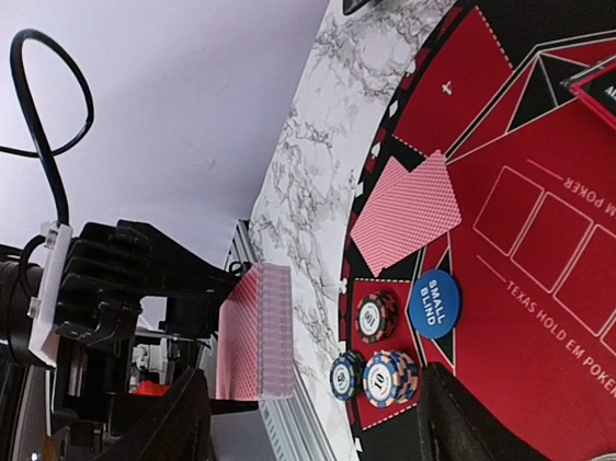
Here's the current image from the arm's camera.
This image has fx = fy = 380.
**Question:** Where does the blue SMALL BLIND marker sit laterally compared with the fingertips?
**Answer:** 8.5 cm right

**Question:** How far should I advance the hand so its fingertips are level with the blue SMALL BLIND marker?
**Answer:** Approximately 12.7 cm

